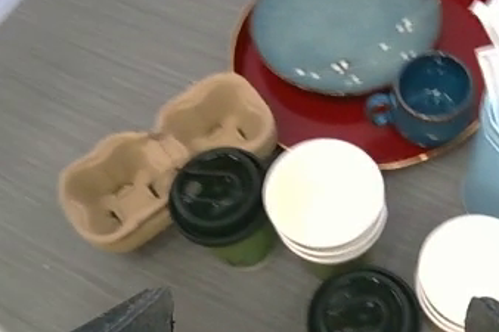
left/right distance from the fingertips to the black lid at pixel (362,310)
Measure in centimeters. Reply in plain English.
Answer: Looks like 2.9 cm right.
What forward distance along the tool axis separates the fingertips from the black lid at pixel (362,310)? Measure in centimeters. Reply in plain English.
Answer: About 15.7 cm along the axis.
